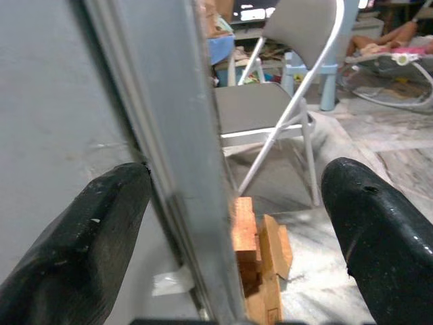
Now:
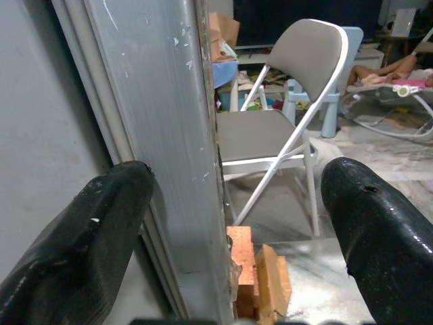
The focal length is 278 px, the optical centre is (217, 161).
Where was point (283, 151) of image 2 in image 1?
[281, 121]
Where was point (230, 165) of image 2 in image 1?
[229, 137]
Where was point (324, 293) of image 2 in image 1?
[323, 257]
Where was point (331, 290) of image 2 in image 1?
[331, 255]
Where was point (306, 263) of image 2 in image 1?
[306, 230]
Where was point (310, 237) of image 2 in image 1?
[310, 206]
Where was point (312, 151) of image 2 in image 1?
[310, 120]
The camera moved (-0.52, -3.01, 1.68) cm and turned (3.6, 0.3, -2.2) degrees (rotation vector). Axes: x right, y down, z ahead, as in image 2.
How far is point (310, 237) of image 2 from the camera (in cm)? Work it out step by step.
Match in image 1: (310, 206)
Lens distortion: small
With the camera's turn undone = (310, 206) rotated by (-3.6, -0.3, 2.2) degrees = (307, 228)
Shift in y = 228 - 237 = -9 px, too small to triangulate
Estimated depth ≈ 100.0 cm
